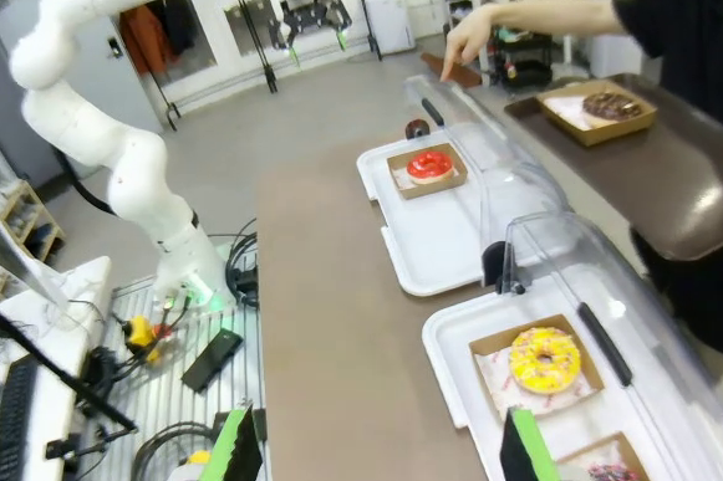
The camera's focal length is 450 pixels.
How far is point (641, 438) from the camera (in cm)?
45.5
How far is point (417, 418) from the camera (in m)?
0.572
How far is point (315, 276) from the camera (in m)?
0.795
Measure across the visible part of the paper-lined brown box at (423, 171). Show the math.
Actual size ≈ 14.8 cm
Opposite edges: (394, 179), (463, 161)
Apparent size = sqrt((463 - 394)^2 + (179 - 161)^2) = 71 px
